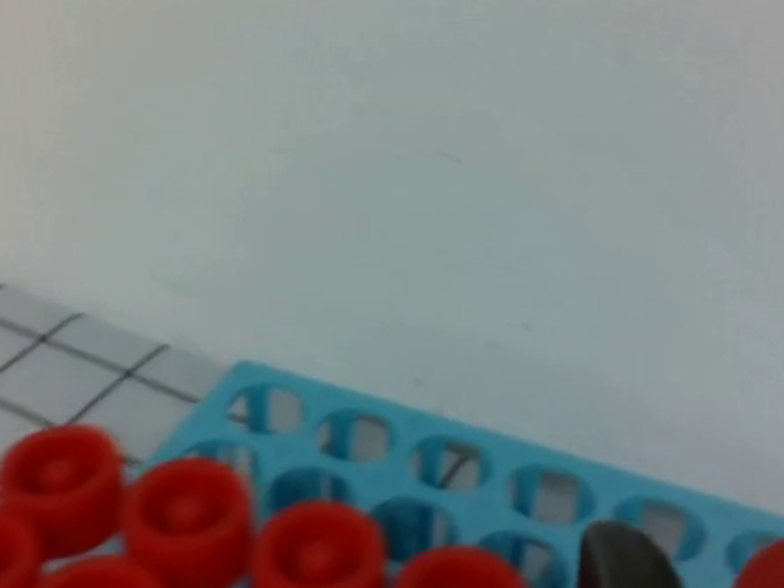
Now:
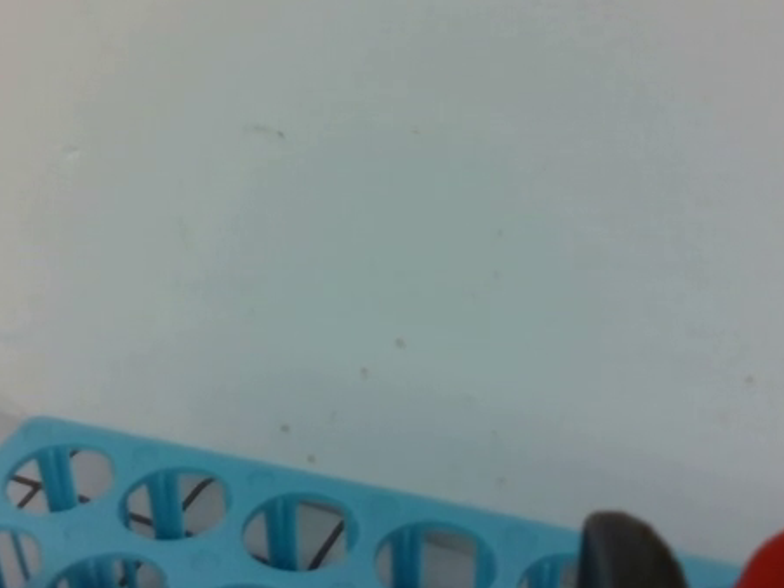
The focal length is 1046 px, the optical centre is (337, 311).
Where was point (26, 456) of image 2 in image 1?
[240, 390]
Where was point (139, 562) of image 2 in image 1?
[331, 475]
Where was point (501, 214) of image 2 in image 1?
[618, 237]
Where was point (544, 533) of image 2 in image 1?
[633, 479]
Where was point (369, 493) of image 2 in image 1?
[499, 439]
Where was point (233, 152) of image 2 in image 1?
[409, 169]
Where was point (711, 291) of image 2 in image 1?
[776, 309]
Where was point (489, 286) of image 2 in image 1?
[602, 289]
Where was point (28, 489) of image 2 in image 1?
[239, 414]
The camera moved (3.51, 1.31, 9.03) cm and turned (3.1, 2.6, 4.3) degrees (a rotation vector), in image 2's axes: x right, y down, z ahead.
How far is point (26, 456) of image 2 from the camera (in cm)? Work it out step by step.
Match in image 1: (240, 390)
Lens distortion: small
Without the rotation = (240, 390) rotated by (-3.1, -2.6, -4.3) degrees = (200, 457)
Shift in x = 200 - 26 = 174 px
Pixels from centre = 200 - 337 = -137 px
Depth = (focal length · move right - pixels from centre · move ahead) / shift = (1046 · 3.51 - (-137) · 9.03) / 174 = (3671.46 - (-1237.11)) / 174 = 4908.57 / 174 = 28.2 cm
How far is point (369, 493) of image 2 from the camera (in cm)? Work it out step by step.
Match in image 1: (499, 439)
Lens distortion: small
Without the rotation = (499, 439) rotated by (-3.1, -2.6, -4.3) degrees = (463, 485)
Shift in x = 463 - 369 = 94 px
Pixels from centre = 463 - 337 = 126 px
Depth = (focal length · move right - pixels from centre · move ahead) / shift = (1046 · 3.51 - 126 · 9.03) / 94 = (3671.46 - 1137.78) / 94 = 2533.68 / 94 = 27.0 cm
